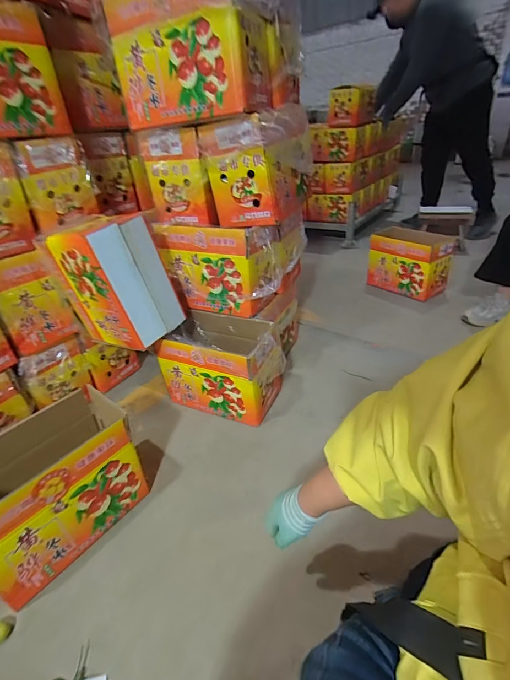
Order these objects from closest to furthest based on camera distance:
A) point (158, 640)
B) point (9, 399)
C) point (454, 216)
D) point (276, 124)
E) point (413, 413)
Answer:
point (413, 413) < point (158, 640) < point (276, 124) < point (9, 399) < point (454, 216)

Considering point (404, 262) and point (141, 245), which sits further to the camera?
point (404, 262)

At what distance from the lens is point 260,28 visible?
86.1 cm

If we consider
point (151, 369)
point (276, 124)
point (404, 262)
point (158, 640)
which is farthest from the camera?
point (404, 262)

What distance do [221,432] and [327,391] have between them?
403mm

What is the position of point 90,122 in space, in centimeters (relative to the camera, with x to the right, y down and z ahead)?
(-52.7, -69.7, 112.7)

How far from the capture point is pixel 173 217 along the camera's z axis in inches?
43.30

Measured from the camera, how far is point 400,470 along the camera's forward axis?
1.045 ft

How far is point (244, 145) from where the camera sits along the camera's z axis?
89.4cm

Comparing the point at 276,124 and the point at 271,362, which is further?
the point at 271,362

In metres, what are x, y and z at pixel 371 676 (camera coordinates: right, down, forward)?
(0.094, 0.271, 0.283)

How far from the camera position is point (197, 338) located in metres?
1.215

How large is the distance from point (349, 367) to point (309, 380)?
0.159m

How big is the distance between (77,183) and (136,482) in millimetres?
874

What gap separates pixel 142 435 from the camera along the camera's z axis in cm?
109.3

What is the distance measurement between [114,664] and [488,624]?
70.6 cm

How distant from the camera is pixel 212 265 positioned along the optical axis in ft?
3.526

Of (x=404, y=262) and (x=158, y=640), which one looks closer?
(x=158, y=640)

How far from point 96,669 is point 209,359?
0.670 m

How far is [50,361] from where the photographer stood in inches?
43.01

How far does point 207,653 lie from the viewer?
2.039 feet

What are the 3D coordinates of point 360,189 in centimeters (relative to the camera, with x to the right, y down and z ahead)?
(73.8, -105.0, 245.8)

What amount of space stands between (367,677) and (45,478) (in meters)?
0.634
